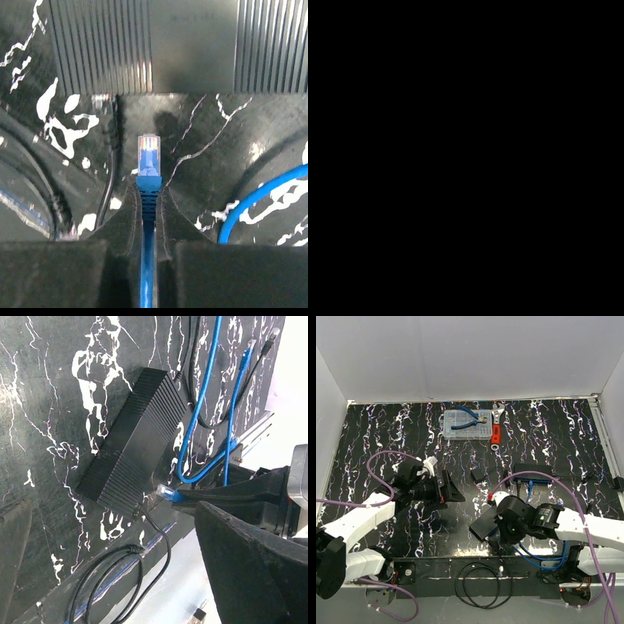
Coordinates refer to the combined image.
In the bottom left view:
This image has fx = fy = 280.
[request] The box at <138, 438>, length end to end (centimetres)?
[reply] 13.7
